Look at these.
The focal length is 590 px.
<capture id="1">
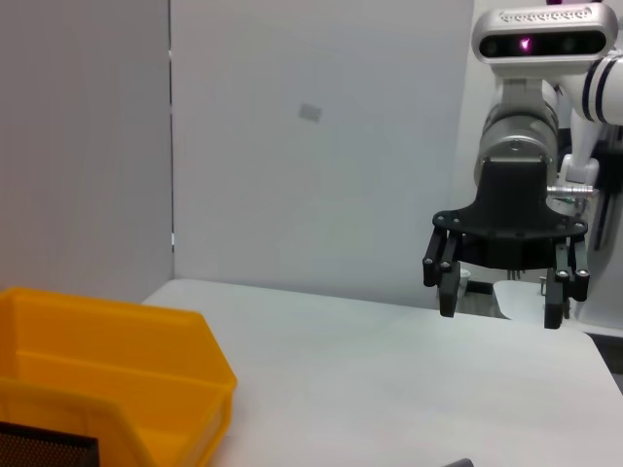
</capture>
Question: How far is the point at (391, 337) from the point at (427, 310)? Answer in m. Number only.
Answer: 0.110

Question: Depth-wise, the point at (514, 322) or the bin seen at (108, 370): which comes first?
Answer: bin seen at (108, 370)

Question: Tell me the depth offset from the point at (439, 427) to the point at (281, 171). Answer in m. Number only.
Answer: 0.270

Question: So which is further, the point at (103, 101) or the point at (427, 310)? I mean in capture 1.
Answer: point at (427, 310)

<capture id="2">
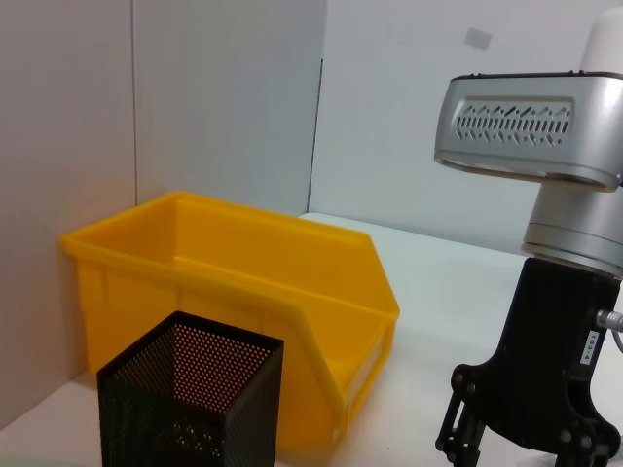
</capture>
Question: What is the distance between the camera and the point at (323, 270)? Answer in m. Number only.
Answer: 0.485

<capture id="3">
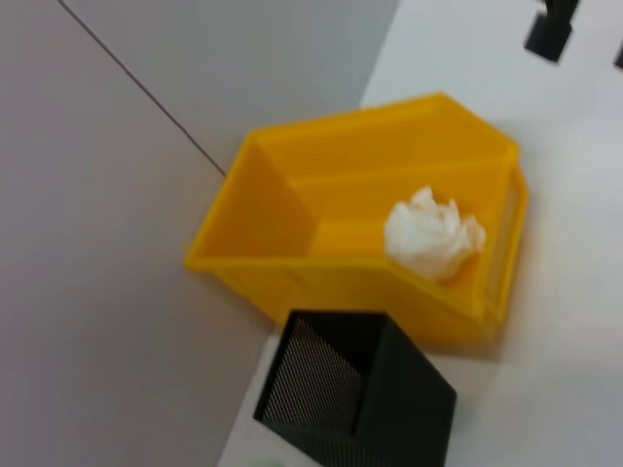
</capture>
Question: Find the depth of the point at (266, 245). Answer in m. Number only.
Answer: 0.516

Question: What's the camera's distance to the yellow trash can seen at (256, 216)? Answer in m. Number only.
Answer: 0.509

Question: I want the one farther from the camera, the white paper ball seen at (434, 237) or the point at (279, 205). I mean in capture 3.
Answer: point at (279, 205)

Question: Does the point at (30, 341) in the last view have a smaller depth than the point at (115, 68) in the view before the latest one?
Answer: Yep

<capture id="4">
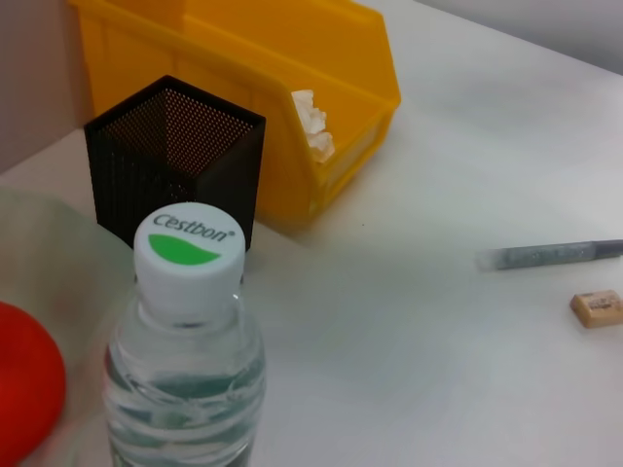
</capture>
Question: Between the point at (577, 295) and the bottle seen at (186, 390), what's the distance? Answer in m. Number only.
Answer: 0.321

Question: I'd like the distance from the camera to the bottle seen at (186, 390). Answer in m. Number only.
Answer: 0.191

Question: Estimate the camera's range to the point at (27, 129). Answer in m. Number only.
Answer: 0.440

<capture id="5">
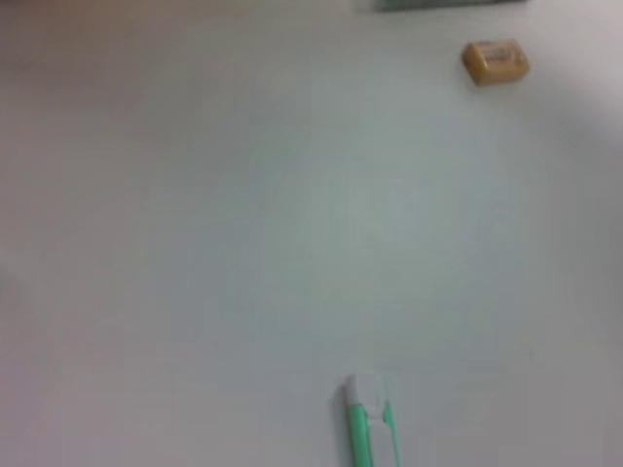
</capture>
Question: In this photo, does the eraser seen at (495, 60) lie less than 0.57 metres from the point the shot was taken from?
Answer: Yep

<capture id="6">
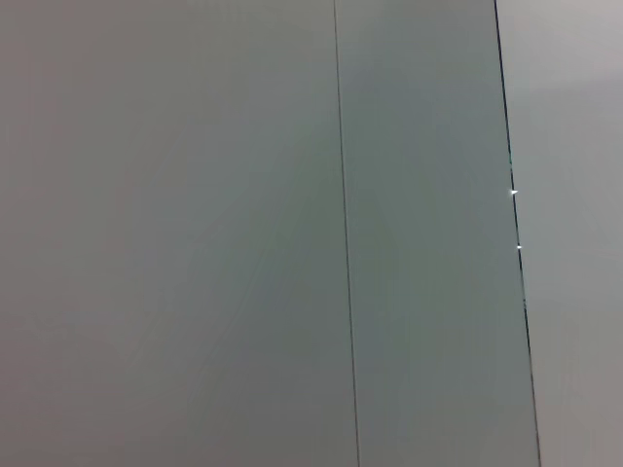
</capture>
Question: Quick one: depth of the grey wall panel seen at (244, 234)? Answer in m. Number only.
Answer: 0.395

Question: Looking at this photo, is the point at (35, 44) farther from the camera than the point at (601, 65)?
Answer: Nope

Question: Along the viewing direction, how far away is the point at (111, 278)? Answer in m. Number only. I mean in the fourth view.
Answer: 0.330

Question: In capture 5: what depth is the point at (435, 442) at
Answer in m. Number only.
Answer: 0.233

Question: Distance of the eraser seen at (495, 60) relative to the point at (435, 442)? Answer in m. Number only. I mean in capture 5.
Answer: 0.210

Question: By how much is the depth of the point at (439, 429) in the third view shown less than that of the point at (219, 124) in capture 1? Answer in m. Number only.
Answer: 0.458

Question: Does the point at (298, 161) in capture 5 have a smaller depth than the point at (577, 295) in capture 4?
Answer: Yep

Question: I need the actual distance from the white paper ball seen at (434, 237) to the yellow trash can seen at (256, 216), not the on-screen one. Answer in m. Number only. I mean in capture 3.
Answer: 0.156

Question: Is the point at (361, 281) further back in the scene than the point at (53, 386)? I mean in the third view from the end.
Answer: Yep

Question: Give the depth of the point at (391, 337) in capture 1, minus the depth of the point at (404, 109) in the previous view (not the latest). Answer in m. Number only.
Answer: 0.442

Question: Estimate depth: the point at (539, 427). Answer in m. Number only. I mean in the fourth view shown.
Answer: 0.349

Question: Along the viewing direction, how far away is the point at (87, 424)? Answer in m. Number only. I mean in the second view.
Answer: 0.417

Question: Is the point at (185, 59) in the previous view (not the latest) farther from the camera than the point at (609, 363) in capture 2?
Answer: Nope

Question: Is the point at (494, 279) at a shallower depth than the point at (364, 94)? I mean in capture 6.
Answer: Nope

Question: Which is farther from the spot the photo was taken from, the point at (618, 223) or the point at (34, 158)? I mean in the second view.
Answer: point at (34, 158)

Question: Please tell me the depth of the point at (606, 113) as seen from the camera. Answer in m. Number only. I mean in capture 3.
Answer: 0.477

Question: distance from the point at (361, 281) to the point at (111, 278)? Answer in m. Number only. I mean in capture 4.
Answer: 0.168

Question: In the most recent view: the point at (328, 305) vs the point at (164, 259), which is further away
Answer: point at (328, 305)

